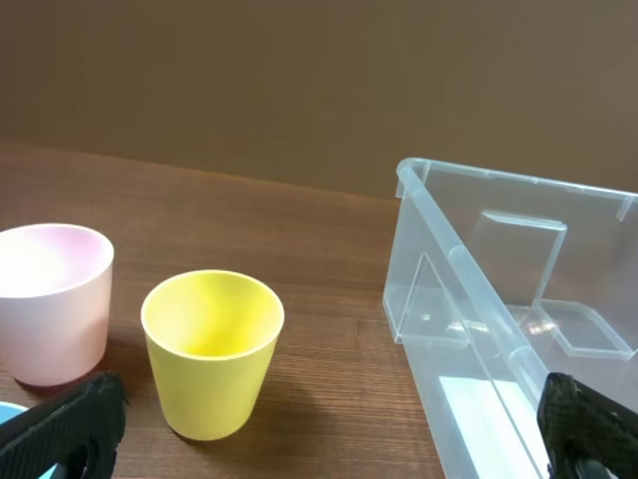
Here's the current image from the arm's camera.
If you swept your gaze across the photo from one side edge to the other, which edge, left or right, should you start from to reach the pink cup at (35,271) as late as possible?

right

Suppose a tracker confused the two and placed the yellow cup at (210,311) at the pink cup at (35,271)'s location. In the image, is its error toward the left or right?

left

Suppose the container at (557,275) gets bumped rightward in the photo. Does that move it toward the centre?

no

